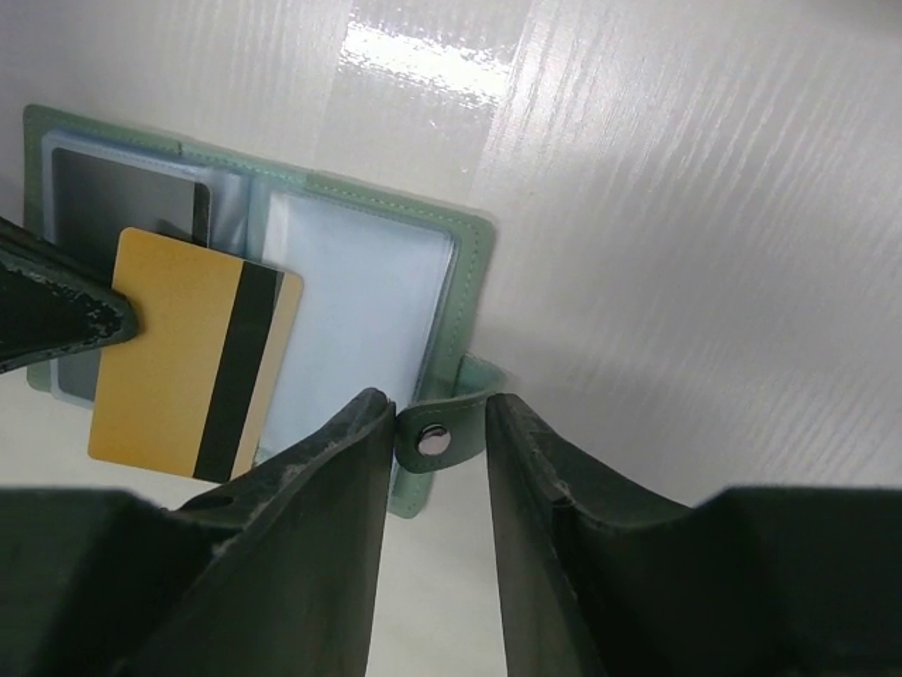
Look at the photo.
Question: Locate the gold card relative to the gripper fingertips. Express the answer as x, y, z in centimetres on the camera axes x right, y down, z forward.
Answer: (-8.3, -0.1, 3.1)

